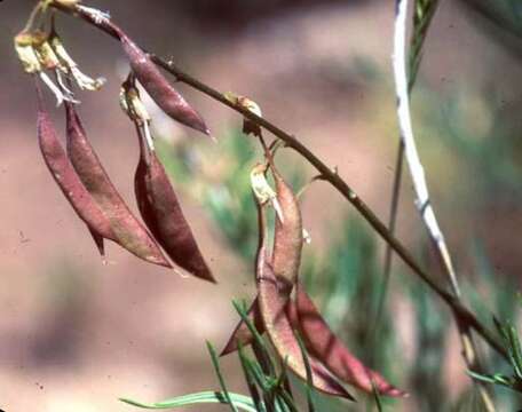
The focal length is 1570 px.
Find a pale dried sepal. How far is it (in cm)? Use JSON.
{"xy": [265, 189], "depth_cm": 24.1}
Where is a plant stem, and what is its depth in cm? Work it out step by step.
Pixel: (313, 161)
Endpoints: (55, 4), (505, 350)
Size in pixels = sqrt((505 - 55)^2 + (350 - 4)^2) = 568 px
Physical size ≈ 9.3 cm
Distance = focal length * physical size / size in pixels = 1570 * 9.3 / 568 = 25.7 cm
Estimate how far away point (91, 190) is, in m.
0.231
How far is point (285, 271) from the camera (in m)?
0.239
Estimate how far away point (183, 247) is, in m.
0.236
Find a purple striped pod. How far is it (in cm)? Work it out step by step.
Pixel: (283, 324)
Endpoints: (258, 205), (324, 393)
Size in pixels = sqrt((324 - 258)^2 + (393 - 205)^2) = 199 px
Physical size ≈ 3.0 cm
Distance = focal length * physical size / size in pixels = 1570 * 3.0 / 199 = 23.7 cm
